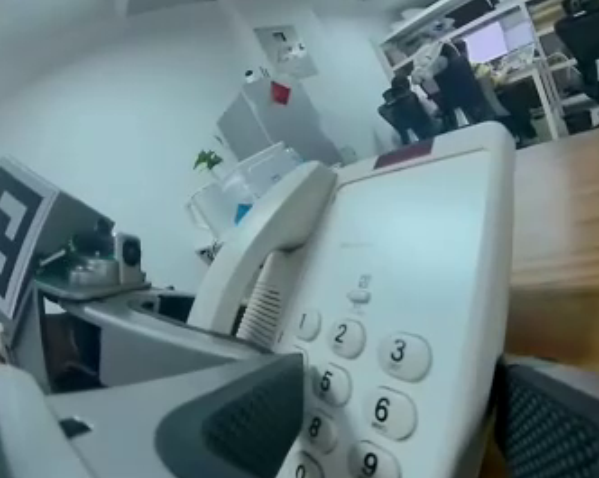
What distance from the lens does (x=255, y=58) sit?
2235 millimetres

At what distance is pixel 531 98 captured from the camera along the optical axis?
6.195 ft

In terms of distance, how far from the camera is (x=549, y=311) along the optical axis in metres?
0.113

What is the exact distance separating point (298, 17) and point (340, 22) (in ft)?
2.667

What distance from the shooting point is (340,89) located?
2610 millimetres

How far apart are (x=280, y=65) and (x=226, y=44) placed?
1.816ft

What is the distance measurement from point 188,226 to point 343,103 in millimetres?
1879

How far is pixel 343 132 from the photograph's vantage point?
8.557 ft

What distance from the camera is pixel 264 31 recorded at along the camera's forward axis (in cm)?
217.6

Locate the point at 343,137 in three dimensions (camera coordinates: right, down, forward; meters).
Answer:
(0.401, -1.009, 2.601)

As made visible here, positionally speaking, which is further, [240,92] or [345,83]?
[345,83]

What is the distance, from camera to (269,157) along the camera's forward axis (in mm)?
1359

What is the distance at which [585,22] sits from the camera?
0.740 metres

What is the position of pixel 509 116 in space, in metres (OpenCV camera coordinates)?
(1.520, -0.953, 1.501)

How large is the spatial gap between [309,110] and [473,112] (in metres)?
1.247

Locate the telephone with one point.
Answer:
(379, 359)

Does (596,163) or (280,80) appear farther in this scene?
(280,80)

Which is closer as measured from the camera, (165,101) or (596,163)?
(596,163)
